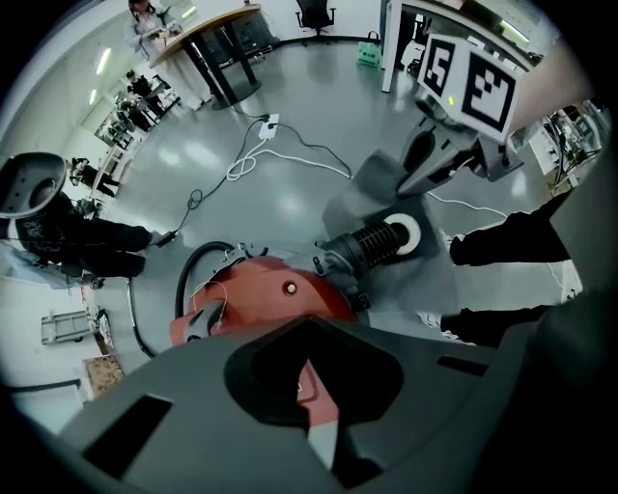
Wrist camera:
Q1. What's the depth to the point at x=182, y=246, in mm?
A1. 650

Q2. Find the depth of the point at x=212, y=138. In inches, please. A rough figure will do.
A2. 32

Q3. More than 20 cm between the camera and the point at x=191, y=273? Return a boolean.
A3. True

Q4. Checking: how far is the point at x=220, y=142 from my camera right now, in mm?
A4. 769

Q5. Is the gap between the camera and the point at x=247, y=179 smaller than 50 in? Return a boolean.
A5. True

